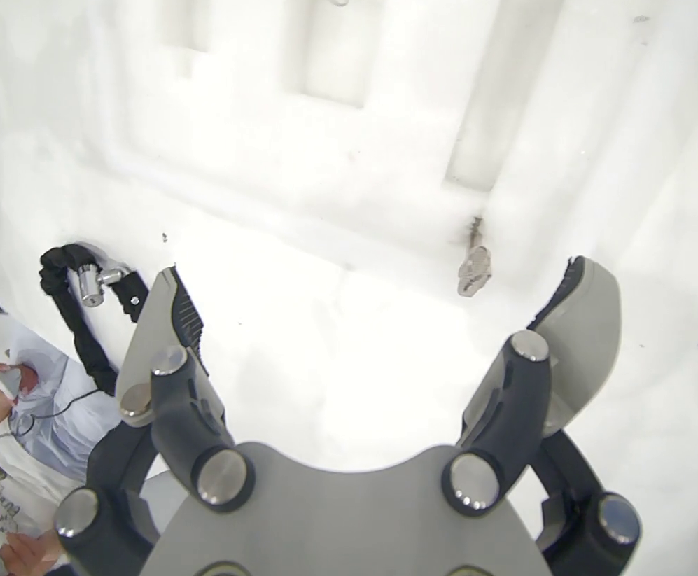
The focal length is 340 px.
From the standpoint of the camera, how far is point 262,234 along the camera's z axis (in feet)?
0.855

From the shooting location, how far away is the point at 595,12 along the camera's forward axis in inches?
4.12

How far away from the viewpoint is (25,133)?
324 mm

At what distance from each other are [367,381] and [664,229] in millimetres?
224

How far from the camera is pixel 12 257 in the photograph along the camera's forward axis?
1.511ft

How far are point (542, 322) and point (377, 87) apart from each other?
0.129 m

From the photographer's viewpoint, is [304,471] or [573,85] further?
[573,85]

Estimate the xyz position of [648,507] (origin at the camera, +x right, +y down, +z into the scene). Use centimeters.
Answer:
(21.6, 16.2, 23.2)

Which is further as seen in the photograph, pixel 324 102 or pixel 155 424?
pixel 324 102

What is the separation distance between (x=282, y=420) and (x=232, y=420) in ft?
0.262

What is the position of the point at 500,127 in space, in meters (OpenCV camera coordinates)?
(0.067, -0.071, 0.137)

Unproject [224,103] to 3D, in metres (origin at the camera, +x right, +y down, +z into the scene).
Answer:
(-0.073, -0.107, 0.184)

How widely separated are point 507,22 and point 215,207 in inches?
9.11

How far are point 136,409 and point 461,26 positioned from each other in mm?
176

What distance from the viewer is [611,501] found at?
0.072 m

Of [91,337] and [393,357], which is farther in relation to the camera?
[91,337]

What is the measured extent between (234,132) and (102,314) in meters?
0.354

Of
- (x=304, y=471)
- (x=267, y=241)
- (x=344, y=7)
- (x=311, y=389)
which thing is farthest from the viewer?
(x=311, y=389)

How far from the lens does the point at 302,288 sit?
26.9 cm

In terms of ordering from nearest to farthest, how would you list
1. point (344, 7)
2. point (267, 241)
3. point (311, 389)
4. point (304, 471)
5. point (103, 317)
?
point (304, 471) < point (344, 7) < point (267, 241) < point (311, 389) < point (103, 317)

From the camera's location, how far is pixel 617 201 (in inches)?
5.90

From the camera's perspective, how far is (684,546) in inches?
9.21

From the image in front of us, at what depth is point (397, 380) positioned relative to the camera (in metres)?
0.274
